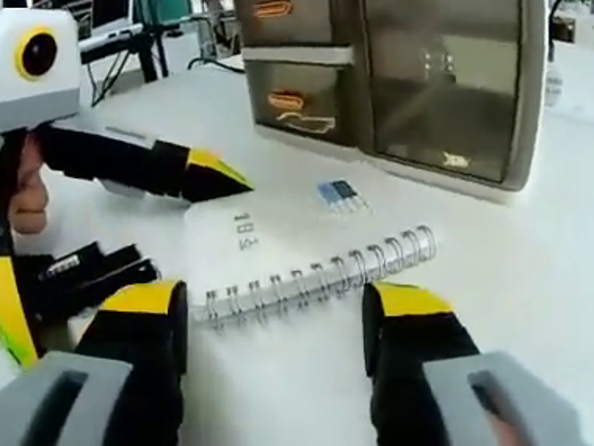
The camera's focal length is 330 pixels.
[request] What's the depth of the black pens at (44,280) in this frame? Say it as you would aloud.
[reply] fourteen centimetres
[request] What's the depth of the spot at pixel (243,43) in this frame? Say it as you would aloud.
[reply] twenty-four centimetres
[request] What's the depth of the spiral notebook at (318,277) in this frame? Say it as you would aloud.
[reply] thirteen centimetres
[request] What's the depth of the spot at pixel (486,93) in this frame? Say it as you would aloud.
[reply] fourteen centimetres
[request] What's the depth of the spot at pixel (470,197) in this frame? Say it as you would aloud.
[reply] seventeen centimetres
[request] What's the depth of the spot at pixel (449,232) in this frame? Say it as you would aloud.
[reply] fifteen centimetres
